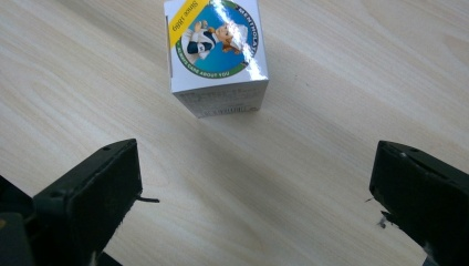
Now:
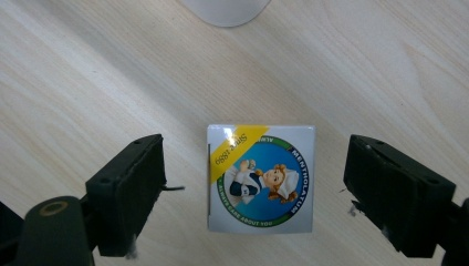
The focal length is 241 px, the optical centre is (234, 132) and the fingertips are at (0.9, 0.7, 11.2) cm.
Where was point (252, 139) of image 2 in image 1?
[202, 4]
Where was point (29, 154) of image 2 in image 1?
[14, 112]
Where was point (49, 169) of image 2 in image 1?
[33, 123]
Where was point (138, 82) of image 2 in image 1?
[114, 34]
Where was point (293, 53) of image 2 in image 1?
out of view
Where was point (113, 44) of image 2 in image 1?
[91, 7]
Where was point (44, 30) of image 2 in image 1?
[33, 3]
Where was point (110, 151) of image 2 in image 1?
[93, 100]
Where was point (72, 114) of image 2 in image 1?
[55, 70]
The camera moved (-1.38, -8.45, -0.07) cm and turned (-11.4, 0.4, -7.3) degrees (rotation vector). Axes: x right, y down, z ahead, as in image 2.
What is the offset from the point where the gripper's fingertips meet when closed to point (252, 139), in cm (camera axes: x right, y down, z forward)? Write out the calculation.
Same point in image 1: (202, 4)
Lens distortion: small
With the camera's turn undone = (202, 4) rotated by (11.4, -0.4, 7.3) degrees = (218, -70)
Disparity in y = -70 − 139 = -209 px
Pixels from centre = -70 − 132 = -202 px
Depth = (focal length × move down − pixels from centre × move ahead) / disparity = (241 × (-8.45) − (-202) × (-0.07)) / (-209) = (-2036.45 − 14.14) / (-209) = -2050.59 / (-209) = 9.8 cm
Right of the camera = (x − centre x) × depth / focal length = (252 − 234) × 9.8 / 241 = 0.7 cm
Down from the camera = (y − centre y) × depth / focal length = (139 − 132) × 9.8 / 241 = 0.3 cm
From the fingertips = (right, down, depth) − fingertips = (0.7, 0.3, 9.8) − (0.9, 0.7, 11.2) = (-0.2, -0.4, -1.4) cm
Is that point where the fingertips would close? yes
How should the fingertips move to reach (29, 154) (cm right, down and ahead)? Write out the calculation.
Same point in image 1: (14, 112)
Lens distortion: small
With the camera's turn undone = (14, 112) rotated by (11.4, -0.4, 7.3) degrees = (7, 32)
Disparity in y = 32 − 154 = -122 px
Pixels from centre = 32 − 132 = -100 px
Depth = (focal length × move down − pixels from centre × move ahead) / disparity = (241 × (-8.45) − (-100) × (-0.07)) / (-122) = (-2036.45 − 7) / (-122) = -2043.45 / (-122) = 16.7 cm
Right of the camera = (x − centre x) × depth / focal length = (29 − 234) × 16.7 / 241 = -14.2 cm
Down from the camera = (y − centre y) × depth / focal length = (154 − 132) × 16.7 / 241 = 1.5 cm
From the fingertips = (right, down, depth) − fingertips = (-14.2, 1.5, 16.7) − (0.9, 0.7, 11.2) = (-15.1, 0.8, 5.5) cm
Is that point where the fingertips would close? no
